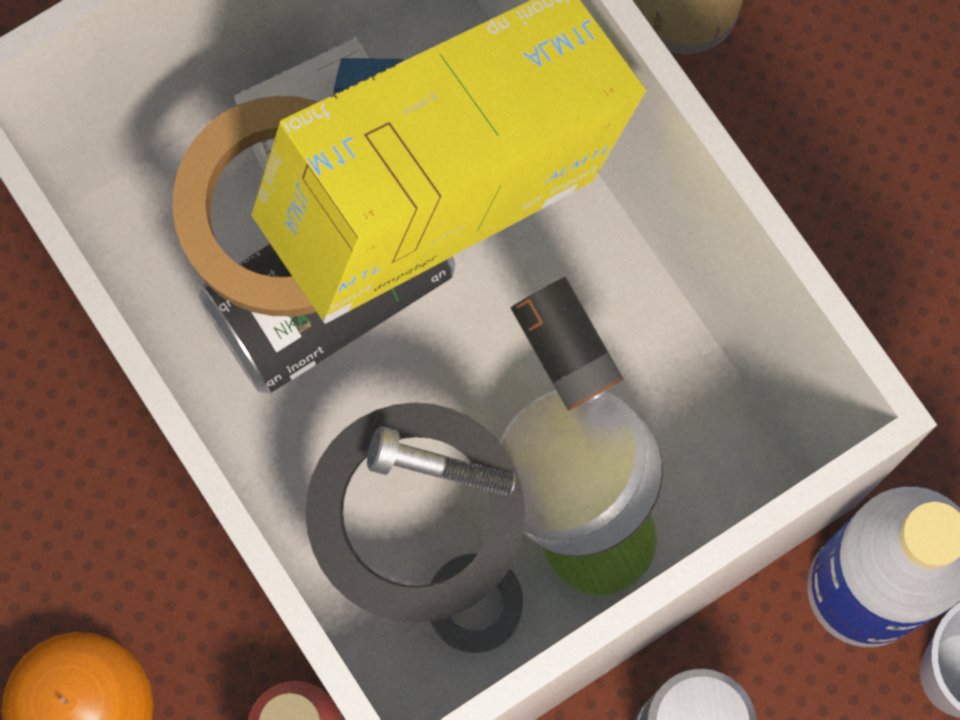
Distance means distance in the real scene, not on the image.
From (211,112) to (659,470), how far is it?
1.116ft

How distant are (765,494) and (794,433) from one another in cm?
4.2

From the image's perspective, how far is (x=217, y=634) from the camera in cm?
123.6

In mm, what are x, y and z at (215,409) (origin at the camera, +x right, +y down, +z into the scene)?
(-148, 28, 1262)

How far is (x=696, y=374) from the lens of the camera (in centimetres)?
126.8

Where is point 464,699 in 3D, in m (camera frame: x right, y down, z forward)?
(-0.008, 0.184, 1.225)

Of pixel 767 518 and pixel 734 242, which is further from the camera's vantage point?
pixel 734 242

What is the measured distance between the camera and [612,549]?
1182 millimetres

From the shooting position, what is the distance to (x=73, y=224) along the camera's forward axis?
1.286 metres

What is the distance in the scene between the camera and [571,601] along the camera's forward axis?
123.8 cm

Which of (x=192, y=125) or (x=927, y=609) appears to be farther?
(x=192, y=125)

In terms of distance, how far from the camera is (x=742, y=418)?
126.2 centimetres

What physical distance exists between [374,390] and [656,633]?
213mm

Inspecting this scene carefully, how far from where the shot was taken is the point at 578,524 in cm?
114.4

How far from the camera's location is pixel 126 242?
128.4 centimetres

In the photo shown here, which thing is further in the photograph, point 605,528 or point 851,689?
point 851,689

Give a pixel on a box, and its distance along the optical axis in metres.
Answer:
[443, 151], 1.029 metres

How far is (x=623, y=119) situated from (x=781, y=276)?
4.22 inches
